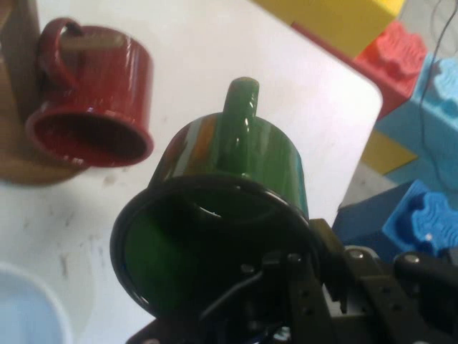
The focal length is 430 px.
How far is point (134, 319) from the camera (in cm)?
39.8
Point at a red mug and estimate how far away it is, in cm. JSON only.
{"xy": [93, 100], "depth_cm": 31.7}
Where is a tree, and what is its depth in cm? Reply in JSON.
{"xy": [18, 78], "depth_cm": 32.5}
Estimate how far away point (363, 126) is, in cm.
55.6
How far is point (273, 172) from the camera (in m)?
0.161
